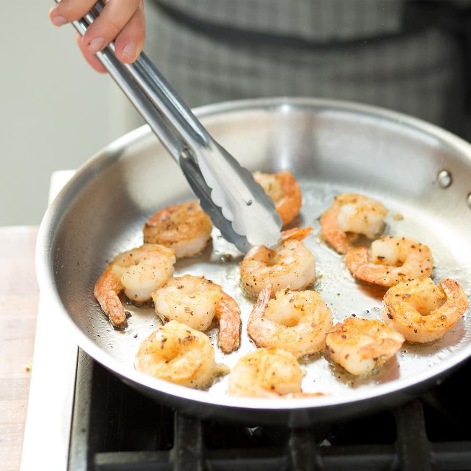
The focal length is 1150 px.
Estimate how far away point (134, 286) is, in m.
0.697
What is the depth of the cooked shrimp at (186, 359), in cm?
63.0
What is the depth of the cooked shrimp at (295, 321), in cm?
66.2
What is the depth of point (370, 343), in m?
0.637
